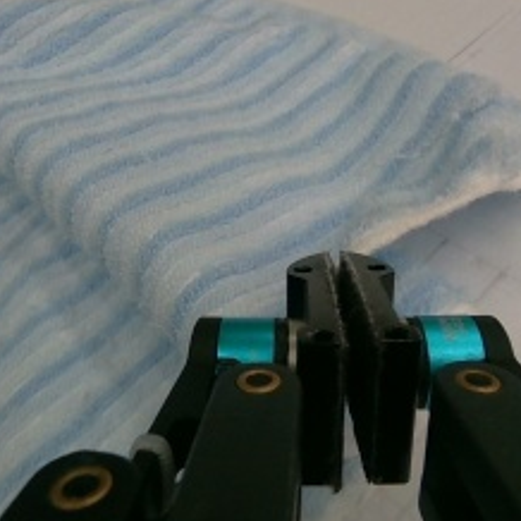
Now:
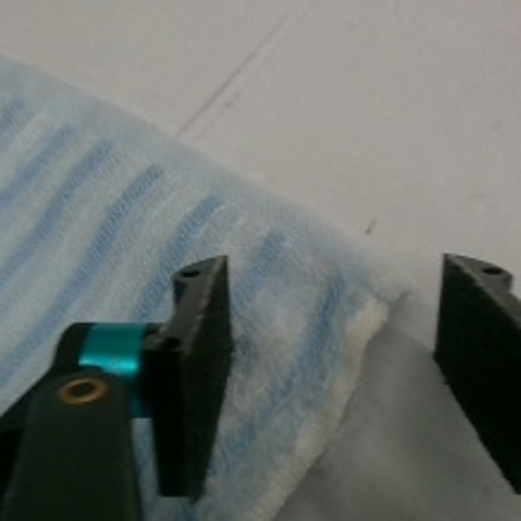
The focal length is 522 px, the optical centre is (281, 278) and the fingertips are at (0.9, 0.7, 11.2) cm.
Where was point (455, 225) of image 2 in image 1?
out of view
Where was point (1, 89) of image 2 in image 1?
[323, 30]
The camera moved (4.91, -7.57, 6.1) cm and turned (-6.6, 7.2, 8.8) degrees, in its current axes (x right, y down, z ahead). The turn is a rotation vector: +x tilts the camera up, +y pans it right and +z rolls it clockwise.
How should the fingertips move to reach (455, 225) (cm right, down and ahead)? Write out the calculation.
Match in image 1: out of view, so can't triangulate
Depth by eye ≈ 12.0 cm
Right of the camera = (x − centre x) × depth ÷ focal length = (455 − 281) × 12.0 ÷ 522 = 4.0 cm
Down from the camera = (y − centre y) × depth ÷ focal length = (225 − 278) × 12.0 ÷ 522 = -1.2 cm
From the fingertips = (right, down, depth) − fingertips = (4.0, -1.2, 12.0) − (0.9, 0.7, 11.2) = (3.1, -1.9, 0.8) cm
Between the fingers? maybe
